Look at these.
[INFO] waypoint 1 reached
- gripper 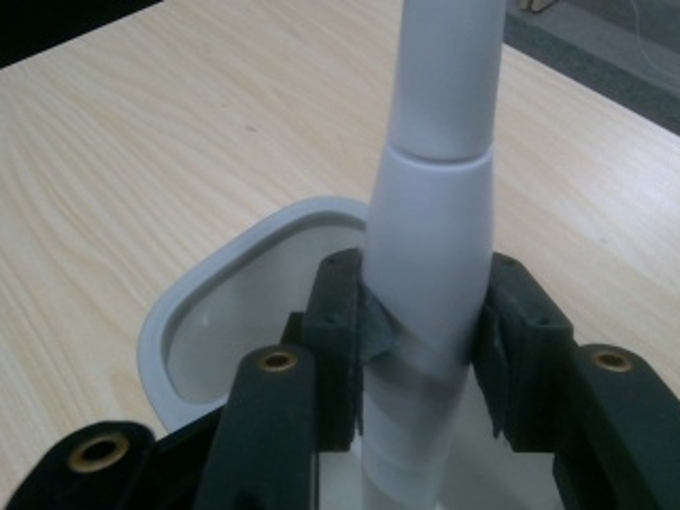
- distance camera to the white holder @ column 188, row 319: 125 mm.
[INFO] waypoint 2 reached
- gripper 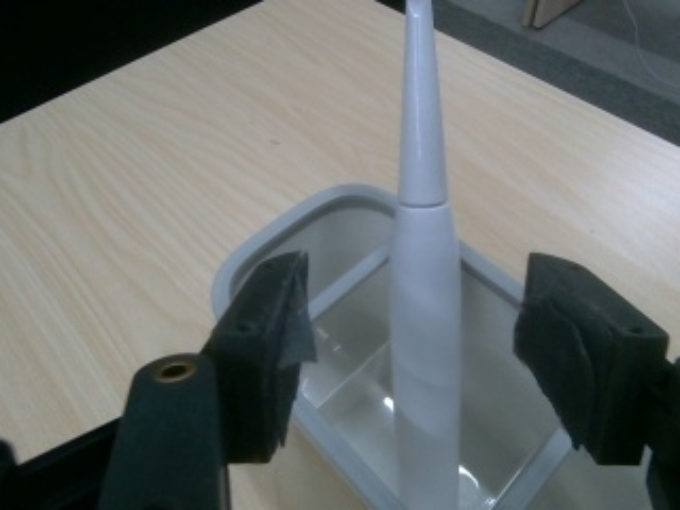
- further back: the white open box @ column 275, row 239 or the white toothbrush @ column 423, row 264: The white open box.
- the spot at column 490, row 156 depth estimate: 331 mm.
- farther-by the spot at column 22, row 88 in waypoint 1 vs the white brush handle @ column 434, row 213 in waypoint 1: 279 mm.
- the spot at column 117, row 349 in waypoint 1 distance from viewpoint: 240 mm.
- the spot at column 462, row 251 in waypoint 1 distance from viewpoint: 82 mm.
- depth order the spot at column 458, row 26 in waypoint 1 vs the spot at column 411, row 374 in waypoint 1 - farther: The spot at column 411, row 374 in waypoint 1.
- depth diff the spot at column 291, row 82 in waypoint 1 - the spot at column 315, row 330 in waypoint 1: 270 mm.
